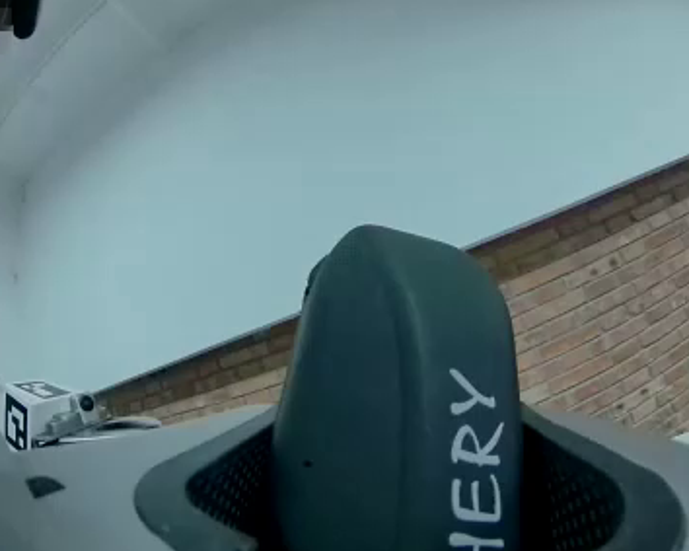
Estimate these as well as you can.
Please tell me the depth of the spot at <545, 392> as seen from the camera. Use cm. Around 77.5cm
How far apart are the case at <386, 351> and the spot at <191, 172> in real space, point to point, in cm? Around 130.5cm
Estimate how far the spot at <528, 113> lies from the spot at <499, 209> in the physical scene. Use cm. Around 37.2cm
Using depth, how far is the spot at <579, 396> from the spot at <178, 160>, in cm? Around 177.0cm
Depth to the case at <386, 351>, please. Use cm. Around 7.6cm
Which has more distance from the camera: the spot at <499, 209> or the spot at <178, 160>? The spot at <178, 160>
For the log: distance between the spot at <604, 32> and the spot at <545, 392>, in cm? Around 146.4cm
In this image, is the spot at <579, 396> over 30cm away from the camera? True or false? True
